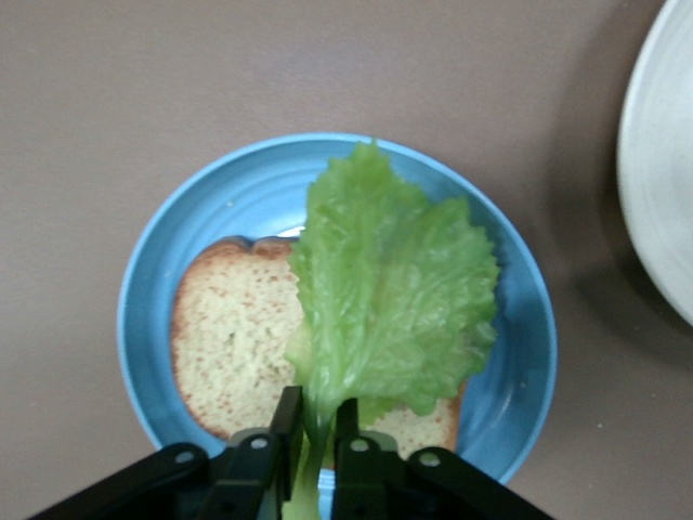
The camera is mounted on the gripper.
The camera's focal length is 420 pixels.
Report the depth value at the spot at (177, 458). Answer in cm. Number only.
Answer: 10.9
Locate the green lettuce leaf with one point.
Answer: (389, 293)
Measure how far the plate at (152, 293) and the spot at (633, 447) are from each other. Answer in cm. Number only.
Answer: 24.9
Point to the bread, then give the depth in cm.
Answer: (233, 336), 18.5 centimetres
